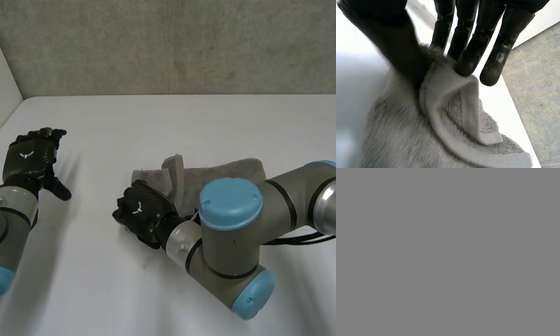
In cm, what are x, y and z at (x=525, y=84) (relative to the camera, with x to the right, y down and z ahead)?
(38.2, 0.6, 66.6)

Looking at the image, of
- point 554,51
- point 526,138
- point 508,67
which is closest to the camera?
point 526,138

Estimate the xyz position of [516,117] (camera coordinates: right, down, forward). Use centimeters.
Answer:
(29.0, 14.5, 57.4)

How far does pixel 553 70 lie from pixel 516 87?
169 millimetres

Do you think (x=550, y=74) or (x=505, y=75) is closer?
(x=550, y=74)

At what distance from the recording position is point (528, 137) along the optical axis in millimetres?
555

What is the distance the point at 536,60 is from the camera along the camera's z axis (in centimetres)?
68.2

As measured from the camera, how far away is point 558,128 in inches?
20.14

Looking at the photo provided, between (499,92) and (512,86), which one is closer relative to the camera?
(499,92)

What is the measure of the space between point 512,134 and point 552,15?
0.603 metres

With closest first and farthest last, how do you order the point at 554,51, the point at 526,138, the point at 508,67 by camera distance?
the point at 526,138
the point at 554,51
the point at 508,67

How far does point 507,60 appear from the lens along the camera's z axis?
2.609ft

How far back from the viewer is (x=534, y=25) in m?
0.682

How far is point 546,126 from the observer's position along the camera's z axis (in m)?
0.539

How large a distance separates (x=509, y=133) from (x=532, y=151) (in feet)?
0.538

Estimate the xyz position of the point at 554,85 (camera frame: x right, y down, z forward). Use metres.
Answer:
(0.458, 0.010, 0.582)

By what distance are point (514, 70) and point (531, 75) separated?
0.300 feet

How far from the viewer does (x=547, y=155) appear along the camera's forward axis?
500 mm

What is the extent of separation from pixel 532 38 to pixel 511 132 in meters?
0.557

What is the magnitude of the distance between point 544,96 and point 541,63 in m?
0.175

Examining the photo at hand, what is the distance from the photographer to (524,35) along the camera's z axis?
72.4cm

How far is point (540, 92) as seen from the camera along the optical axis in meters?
0.606

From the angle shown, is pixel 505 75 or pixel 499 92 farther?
pixel 505 75
